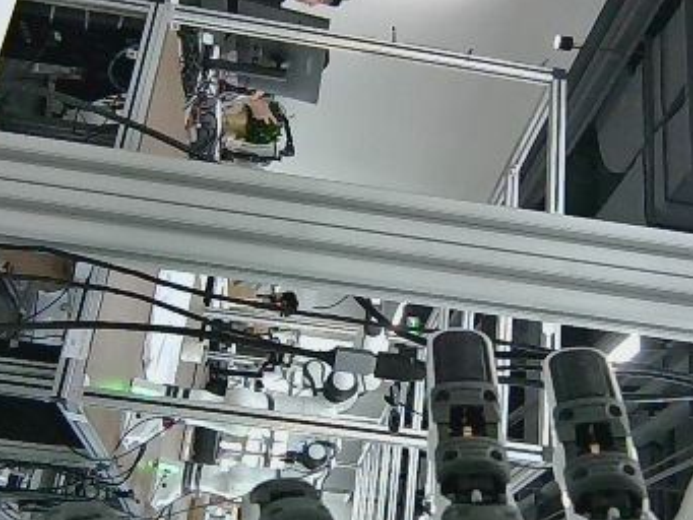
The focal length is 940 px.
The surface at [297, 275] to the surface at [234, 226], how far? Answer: About 4.5cm
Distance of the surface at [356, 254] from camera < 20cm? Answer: No
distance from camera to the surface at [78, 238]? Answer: About 53.2cm
